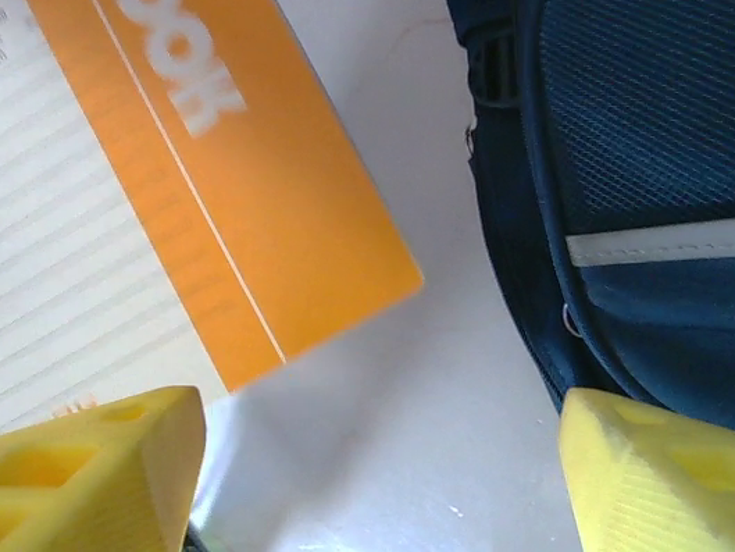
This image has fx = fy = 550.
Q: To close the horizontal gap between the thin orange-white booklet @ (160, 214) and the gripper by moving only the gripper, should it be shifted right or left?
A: left
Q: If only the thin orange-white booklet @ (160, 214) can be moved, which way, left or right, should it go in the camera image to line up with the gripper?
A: right
